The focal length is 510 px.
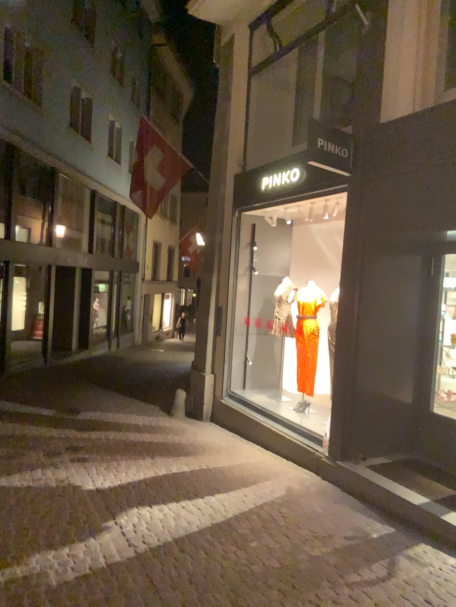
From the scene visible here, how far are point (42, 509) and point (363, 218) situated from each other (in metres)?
3.91

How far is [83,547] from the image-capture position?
361cm

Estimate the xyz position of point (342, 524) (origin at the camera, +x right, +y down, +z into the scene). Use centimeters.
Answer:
(93, 184, 409)

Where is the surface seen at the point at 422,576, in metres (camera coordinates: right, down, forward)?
(1.27, 1.82, 3.30)

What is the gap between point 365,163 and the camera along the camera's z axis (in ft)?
16.2

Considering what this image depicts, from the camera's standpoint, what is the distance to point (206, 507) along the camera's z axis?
4.36m

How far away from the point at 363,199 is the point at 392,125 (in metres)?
0.71

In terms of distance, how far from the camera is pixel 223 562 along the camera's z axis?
3.45 meters

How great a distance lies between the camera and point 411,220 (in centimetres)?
447

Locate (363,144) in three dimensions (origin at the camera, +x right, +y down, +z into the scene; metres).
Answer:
(1.34, -1.50, 4.98)

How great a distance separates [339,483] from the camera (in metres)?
4.94

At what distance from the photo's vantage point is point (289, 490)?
477 cm

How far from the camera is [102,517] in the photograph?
4.13 m

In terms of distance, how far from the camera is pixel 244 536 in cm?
385
